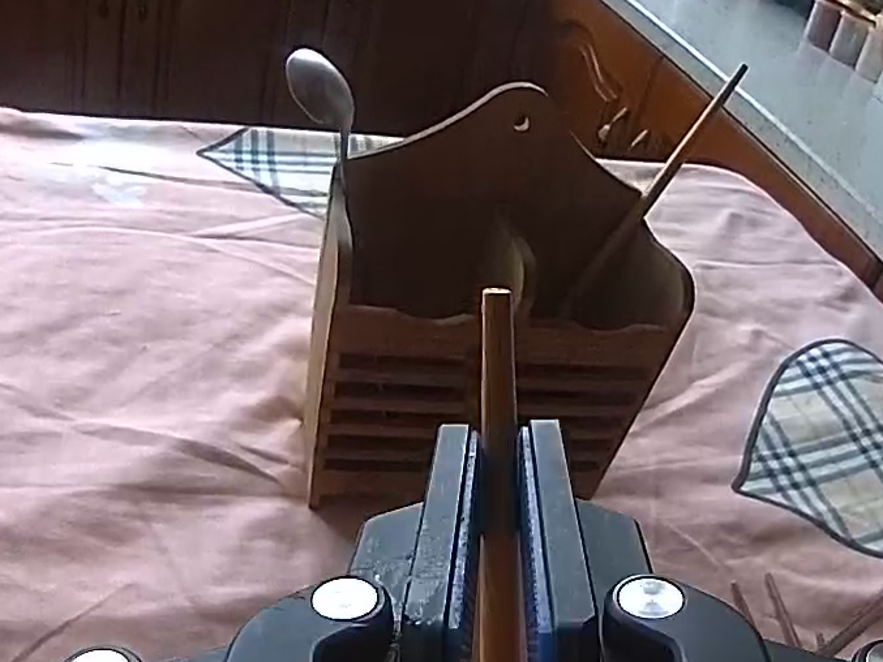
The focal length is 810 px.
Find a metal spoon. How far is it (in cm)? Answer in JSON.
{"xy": [318, 97], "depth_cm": 30.6}
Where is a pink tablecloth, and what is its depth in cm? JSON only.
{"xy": [31, 299], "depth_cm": 39.3}
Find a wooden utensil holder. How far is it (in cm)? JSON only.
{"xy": [410, 361], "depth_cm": 30.7}
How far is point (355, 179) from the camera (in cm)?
32.4
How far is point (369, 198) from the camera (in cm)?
32.7
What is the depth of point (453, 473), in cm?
10.1
